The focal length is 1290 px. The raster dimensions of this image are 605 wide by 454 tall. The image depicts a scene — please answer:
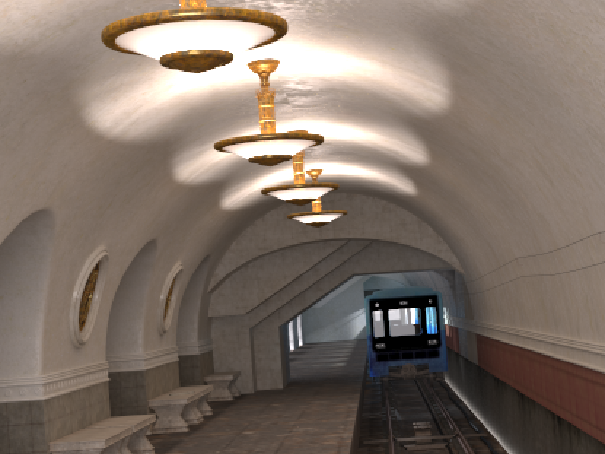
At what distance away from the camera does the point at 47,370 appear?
1392 cm

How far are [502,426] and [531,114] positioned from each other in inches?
566

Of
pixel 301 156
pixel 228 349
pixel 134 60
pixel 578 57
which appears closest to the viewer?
pixel 578 57

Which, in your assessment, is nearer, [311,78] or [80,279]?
[311,78]

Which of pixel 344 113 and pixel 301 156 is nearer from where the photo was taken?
pixel 344 113

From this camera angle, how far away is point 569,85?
822cm

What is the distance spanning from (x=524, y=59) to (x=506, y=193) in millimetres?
5508

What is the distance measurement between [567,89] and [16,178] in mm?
4885

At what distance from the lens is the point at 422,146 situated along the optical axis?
15661 millimetres

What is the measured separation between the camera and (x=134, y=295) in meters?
19.6

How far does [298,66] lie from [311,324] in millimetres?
52008

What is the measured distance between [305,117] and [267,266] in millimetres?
11837

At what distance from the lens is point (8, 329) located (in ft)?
44.9

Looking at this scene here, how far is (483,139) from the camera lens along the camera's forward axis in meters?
12.4

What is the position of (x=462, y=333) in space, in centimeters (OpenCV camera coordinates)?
(383, 254, 3083)

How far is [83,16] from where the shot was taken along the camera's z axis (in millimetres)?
8772

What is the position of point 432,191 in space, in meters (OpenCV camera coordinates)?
(1.99, -0.54, 19.83)

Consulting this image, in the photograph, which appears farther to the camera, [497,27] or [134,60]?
[134,60]

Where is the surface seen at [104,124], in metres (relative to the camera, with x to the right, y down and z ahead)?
(-1.81, -0.93, 11.81)

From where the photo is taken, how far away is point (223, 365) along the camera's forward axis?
27.8 meters

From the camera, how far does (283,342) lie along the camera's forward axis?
29660 millimetres

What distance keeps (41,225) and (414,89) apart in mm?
3954

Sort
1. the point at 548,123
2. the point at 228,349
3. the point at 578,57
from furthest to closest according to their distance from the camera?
the point at 228,349 > the point at 548,123 > the point at 578,57
